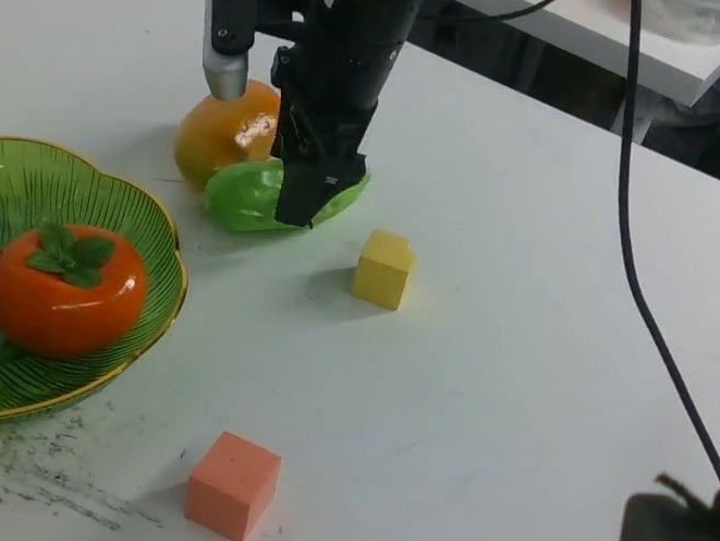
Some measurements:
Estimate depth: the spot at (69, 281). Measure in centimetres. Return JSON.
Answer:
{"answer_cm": 53.5}
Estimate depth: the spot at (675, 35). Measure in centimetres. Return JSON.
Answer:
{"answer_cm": 121.2}
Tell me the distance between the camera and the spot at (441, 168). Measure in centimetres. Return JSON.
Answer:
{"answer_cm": 88.0}
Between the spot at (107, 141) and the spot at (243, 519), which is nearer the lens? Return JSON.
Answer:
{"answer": "spot at (243, 519)"}
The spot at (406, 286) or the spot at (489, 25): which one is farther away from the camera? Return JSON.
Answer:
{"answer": "spot at (489, 25)"}
